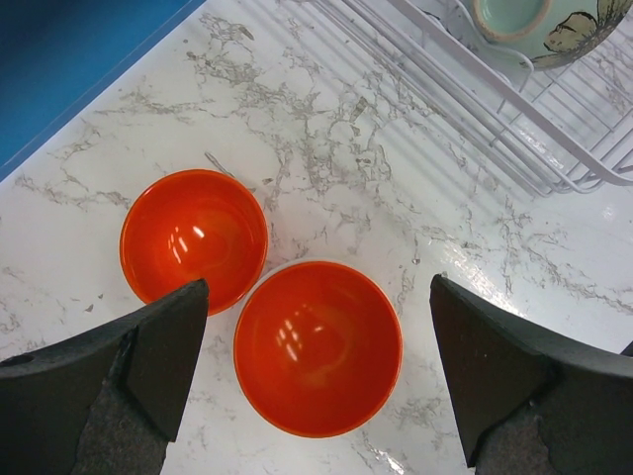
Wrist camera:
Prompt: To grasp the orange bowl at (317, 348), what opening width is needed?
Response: approx. 11.2 cm

